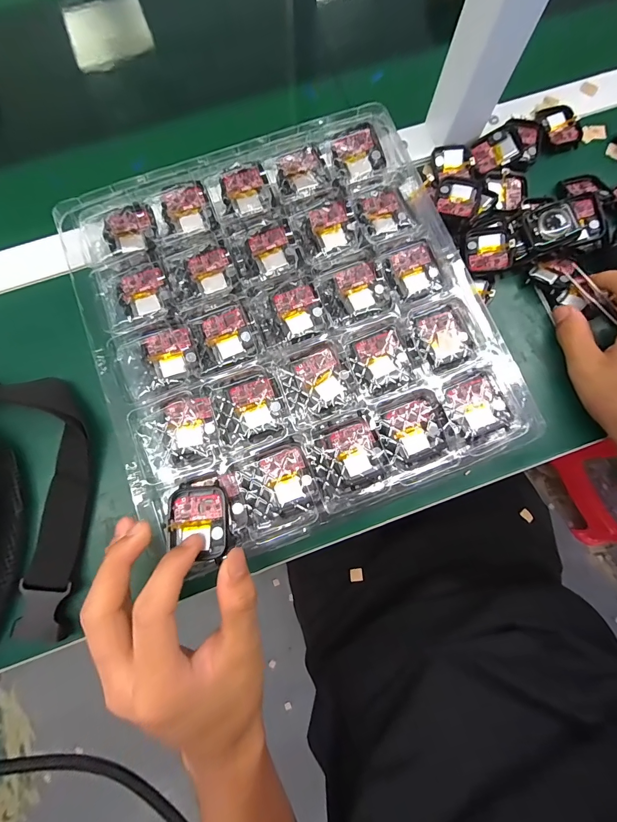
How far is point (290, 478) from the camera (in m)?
0.228
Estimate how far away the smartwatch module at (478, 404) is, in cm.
23.8
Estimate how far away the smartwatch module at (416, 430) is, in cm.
23.2
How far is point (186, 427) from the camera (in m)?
0.229
